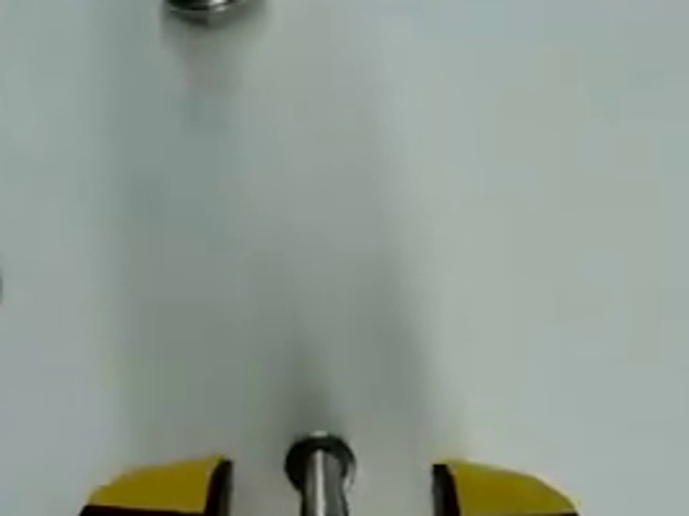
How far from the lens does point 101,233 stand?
0.151 m

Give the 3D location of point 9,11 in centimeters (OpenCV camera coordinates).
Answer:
(-12.3, -9.0, 15.9)

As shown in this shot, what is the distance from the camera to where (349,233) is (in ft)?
0.509

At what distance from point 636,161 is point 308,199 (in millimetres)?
110

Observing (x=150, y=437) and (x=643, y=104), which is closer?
(x=150, y=437)

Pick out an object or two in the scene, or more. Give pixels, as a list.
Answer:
- small bolt (316,491)

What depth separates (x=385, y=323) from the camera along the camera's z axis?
153 mm

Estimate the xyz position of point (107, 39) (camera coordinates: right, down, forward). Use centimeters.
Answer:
(-7.8, -7.2, 15.9)

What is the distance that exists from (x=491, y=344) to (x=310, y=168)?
0.239ft

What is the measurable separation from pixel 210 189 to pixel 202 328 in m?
0.040

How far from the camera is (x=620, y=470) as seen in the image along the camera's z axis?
151 millimetres

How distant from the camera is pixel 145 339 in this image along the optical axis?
5.84 inches

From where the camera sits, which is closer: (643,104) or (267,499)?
(267,499)

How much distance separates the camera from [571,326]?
0.510 ft

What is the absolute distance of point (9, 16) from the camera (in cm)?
15.9

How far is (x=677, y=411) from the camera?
0.505 ft

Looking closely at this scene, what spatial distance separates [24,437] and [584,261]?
0.181 m
